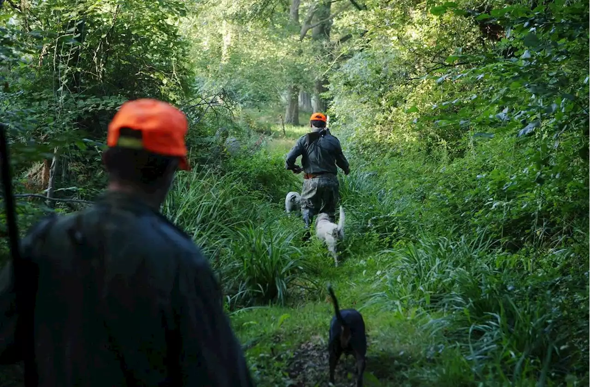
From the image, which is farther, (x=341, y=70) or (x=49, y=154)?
(x=341, y=70)

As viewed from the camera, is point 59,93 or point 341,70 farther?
point 341,70

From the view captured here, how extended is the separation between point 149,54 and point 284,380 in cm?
797

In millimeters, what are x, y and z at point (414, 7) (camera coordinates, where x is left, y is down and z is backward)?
(-2699, -4197, -13164)

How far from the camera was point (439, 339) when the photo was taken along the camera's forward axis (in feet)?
15.4

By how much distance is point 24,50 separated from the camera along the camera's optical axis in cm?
475

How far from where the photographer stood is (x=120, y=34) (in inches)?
401

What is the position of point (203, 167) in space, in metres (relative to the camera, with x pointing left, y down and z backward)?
(1.65, -0.47, -10.48)

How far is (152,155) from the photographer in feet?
5.84

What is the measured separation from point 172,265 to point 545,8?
4.01 metres

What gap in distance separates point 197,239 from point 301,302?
1867 millimetres

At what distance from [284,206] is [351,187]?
149cm

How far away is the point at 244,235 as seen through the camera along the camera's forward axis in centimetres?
749

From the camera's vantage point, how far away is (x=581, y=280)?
475 centimetres

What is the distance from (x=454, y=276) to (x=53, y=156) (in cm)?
393

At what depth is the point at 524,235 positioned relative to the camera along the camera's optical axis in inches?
270

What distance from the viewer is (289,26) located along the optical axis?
3042 centimetres

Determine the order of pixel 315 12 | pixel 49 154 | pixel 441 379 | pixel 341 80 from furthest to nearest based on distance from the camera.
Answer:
pixel 315 12 → pixel 341 80 → pixel 441 379 → pixel 49 154

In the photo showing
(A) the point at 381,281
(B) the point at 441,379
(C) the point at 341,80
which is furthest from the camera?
(C) the point at 341,80

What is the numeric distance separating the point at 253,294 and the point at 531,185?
123 inches

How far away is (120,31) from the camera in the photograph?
33.0 ft

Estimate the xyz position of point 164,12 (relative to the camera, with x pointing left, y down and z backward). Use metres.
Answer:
(2.25, -3.13, -10.10)

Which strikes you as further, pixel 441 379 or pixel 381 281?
pixel 381 281
